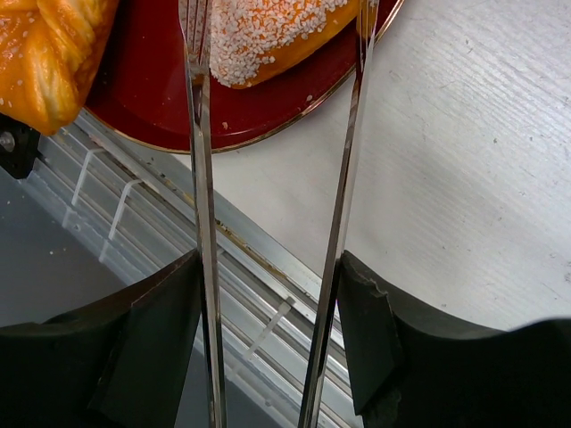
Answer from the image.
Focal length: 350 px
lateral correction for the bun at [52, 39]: Left.
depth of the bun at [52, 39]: 220 mm.
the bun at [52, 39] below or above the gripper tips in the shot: Above.
